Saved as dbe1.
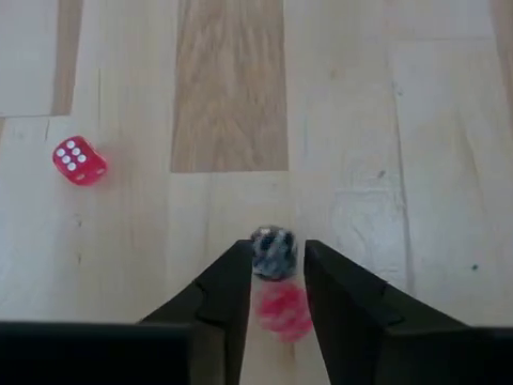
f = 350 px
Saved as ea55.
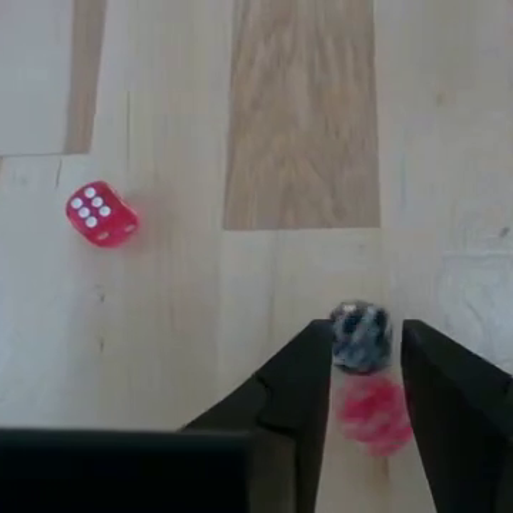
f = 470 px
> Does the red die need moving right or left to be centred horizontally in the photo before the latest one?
right
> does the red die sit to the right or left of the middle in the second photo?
left
